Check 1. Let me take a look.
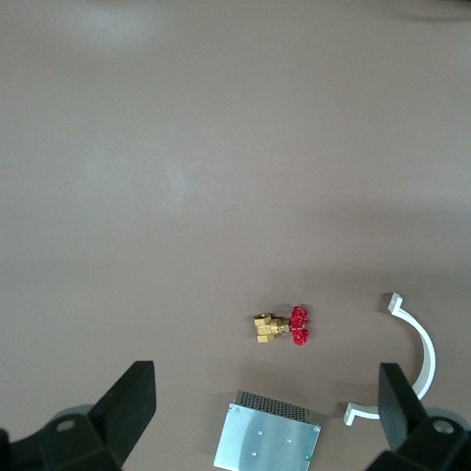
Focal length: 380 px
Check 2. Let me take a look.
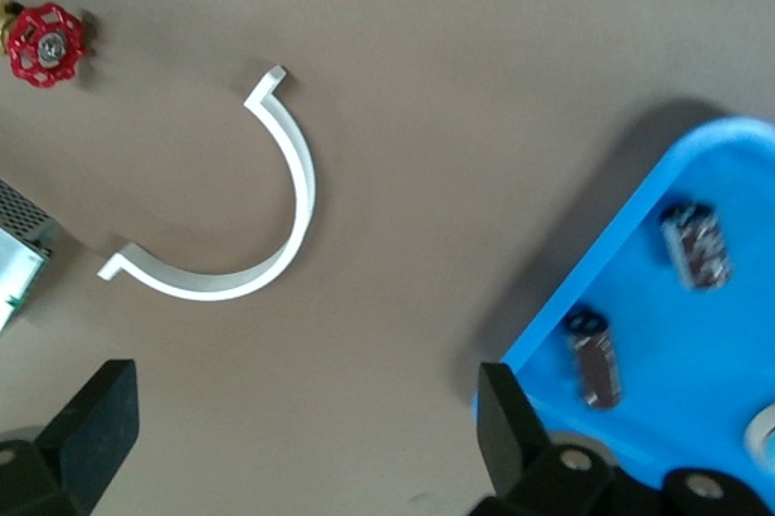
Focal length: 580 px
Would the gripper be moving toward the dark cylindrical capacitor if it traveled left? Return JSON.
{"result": false}
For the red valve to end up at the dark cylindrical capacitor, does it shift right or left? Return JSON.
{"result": "right"}
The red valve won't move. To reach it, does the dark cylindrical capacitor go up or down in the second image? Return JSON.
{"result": "up"}
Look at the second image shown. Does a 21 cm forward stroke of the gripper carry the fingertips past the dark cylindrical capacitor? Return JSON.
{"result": true}
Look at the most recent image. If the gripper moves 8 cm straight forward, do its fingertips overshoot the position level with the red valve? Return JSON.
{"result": false}
